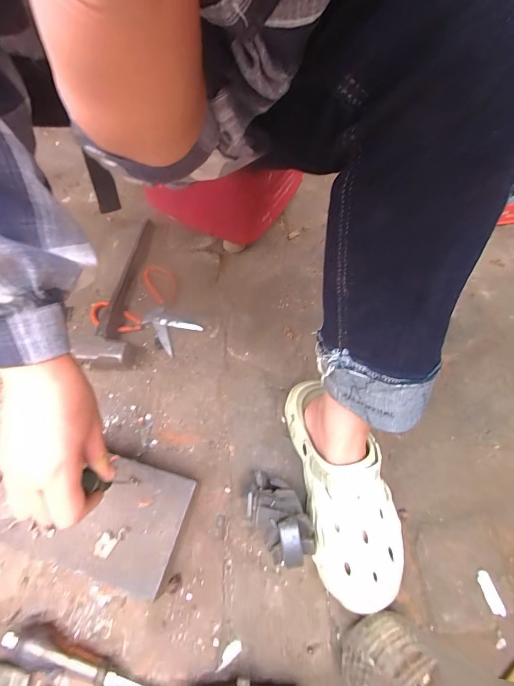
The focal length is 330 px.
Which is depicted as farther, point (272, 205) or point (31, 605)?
point (272, 205)

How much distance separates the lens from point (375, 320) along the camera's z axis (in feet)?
0.869

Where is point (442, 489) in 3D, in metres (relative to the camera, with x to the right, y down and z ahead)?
(0.262, 0.204, 0.473)

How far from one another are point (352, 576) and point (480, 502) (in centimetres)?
22.4

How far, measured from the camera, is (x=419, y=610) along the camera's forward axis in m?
0.405

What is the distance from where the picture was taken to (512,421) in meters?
0.523

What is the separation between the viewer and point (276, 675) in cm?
38.4

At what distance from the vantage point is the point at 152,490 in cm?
40.7

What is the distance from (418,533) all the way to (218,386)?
1.119ft

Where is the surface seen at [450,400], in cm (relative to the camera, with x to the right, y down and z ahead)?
(33.2, 9.6, 56.3)

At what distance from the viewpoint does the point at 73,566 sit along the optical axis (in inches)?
14.64

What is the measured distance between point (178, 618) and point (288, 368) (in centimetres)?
35.0

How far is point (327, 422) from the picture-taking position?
394 millimetres

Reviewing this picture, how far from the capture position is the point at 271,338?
58.5 centimetres

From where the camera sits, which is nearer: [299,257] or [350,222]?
[350,222]

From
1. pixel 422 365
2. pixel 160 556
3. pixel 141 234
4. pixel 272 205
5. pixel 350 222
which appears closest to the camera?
pixel 350 222

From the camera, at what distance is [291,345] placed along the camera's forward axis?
58.3 centimetres

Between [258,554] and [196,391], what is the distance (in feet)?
0.770

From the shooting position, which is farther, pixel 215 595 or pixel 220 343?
pixel 220 343

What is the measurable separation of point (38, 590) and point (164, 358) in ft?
1.039

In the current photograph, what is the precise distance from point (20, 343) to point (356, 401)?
287 mm

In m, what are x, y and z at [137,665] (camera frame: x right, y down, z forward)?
(-0.129, 0.346, 0.382)

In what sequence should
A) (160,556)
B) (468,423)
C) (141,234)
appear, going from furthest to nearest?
(141,234)
(468,423)
(160,556)
